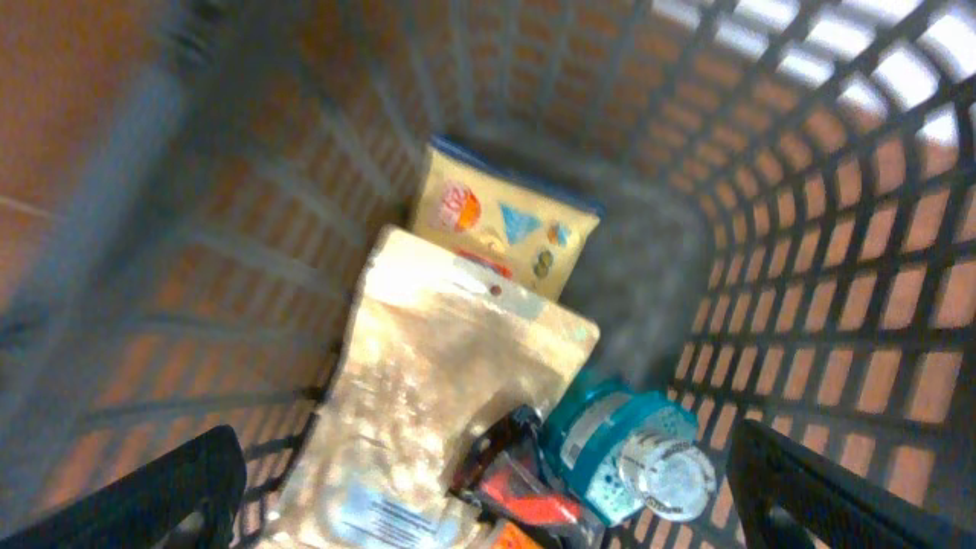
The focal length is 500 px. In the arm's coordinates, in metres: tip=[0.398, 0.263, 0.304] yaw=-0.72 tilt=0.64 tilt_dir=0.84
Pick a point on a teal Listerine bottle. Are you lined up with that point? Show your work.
Teal Listerine bottle: at (626, 458)
Going straight down, the gripper lands at: (483, 392)
Error right in the image ≈ 0.074 m
Error up in the image ≈ -0.030 m
Image right, in the arm's axes = (cos(yaw), sin(yaw)) = (cos(-0.72), sin(-0.72)) = (0.752, -0.659)
Image up, in the arm's axes = (-sin(yaw), cos(yaw)) = (0.659, 0.752)
Move = error right × image right + error up × image up = 0.074 × (0.752, -0.659) + (-0.030) × (0.659, 0.752) = (0.036, -0.071) m
Target = tip + move = (0.398, 0.263) + (0.036, -0.071) = (0.434, 0.192) m
Distance to move = √(0.036² + (-0.071)²) = 0.080 m
Lined up (within 0.02 m)? 0.080 ≥ 0.02, so no
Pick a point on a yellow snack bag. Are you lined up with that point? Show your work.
Yellow snack bag: at (510, 227)
Going straight down, the gripper lands at: (483, 392)
Error right in the image ≈ 0.018 m
Error up in the image ≈ 0.116 m
Image right, in the arm's axes = (cos(yaw), sin(yaw)) = (cos(-0.72), sin(-0.72)) = (0.752, -0.659)
Image up, in the arm's axes = (-sin(yaw), cos(yaw)) = (0.659, 0.752)
Move = error right × image right + error up × image up = 0.018 × (0.752, -0.659) + 0.116 × (0.659, 0.752) = (0.090, 0.075) m
Target = tip + move = (0.398, 0.263) + (0.090, 0.075) = (0.488, 0.338) m
Distance to move = √(0.090² + 0.075²) = 0.117 m
Lined up (within 0.02 m)? 0.117 ≥ 0.02, so no
